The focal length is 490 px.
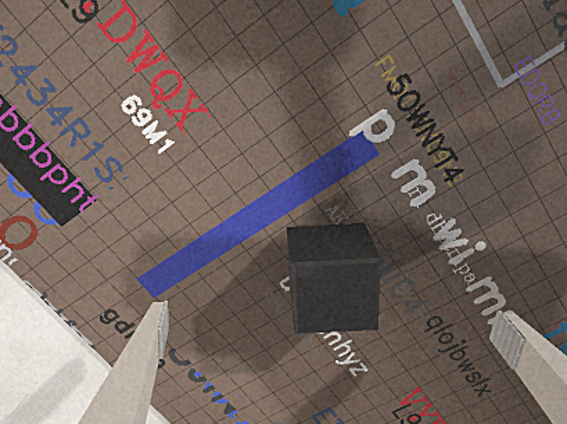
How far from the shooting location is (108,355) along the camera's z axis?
0.198 m

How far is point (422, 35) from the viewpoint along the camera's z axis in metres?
0.154

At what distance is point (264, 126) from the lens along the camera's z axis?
162mm

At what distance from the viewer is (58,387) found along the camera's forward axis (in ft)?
0.680

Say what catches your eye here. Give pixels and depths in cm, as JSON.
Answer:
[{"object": "cube", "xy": [333, 279], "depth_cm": 15.5}]

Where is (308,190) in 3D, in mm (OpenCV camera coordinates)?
(8, -8, 173)

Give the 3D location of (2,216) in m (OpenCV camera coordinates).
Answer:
(-0.105, 0.002, 0.170)

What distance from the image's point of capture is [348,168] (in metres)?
0.170

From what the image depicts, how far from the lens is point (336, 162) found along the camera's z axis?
6.65 inches

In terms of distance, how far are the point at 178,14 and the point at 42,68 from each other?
4.8 centimetres

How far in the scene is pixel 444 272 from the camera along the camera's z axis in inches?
7.44

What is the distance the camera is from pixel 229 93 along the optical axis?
15.7 cm
